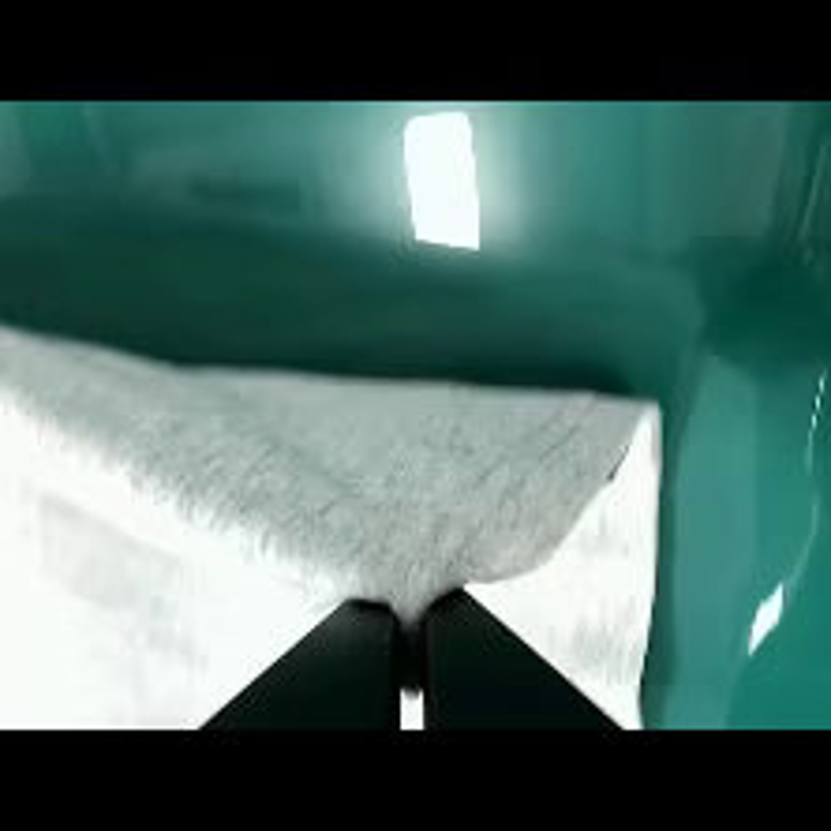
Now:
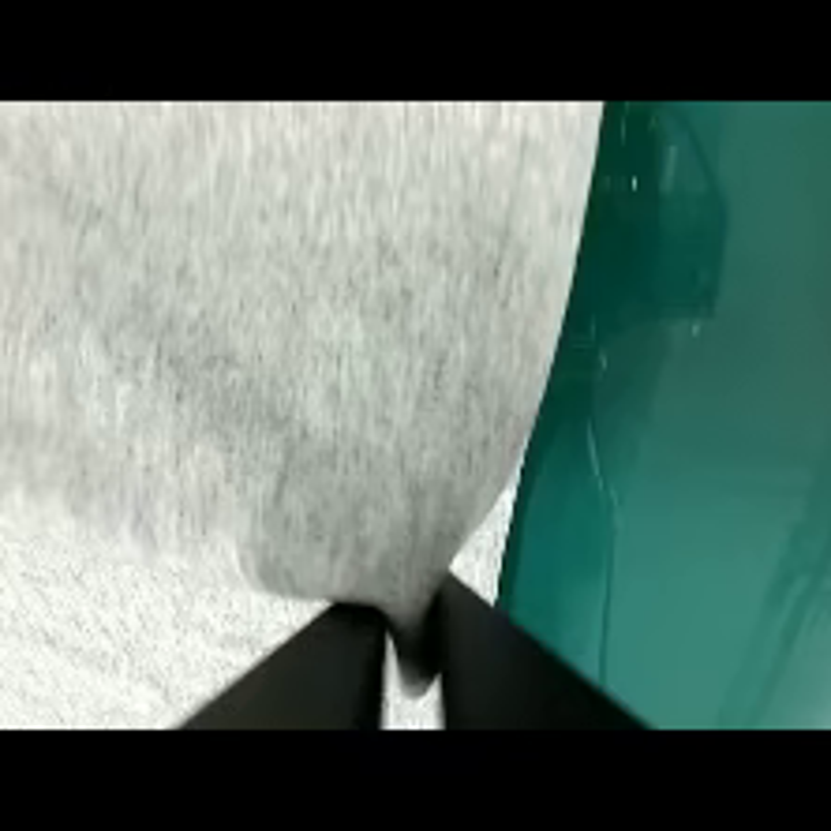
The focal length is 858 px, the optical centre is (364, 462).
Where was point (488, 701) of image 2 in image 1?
on the gripper
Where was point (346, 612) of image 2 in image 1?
on the gripper
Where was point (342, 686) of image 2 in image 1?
on the gripper
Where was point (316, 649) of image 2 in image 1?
on the gripper
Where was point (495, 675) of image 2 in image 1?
on the gripper
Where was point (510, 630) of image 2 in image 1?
on the gripper
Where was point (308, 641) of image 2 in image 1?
on the gripper
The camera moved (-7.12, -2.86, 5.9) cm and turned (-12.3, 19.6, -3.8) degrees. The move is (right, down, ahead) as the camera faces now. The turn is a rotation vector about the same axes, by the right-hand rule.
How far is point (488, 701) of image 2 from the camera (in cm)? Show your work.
Same point in image 1: it moves with the camera, so can't triangulate
Depth: about 11.6 cm
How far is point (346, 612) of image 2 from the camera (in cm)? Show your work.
Same point in image 1: it moves with the camera, so can't triangulate
Depth: about 14.2 cm
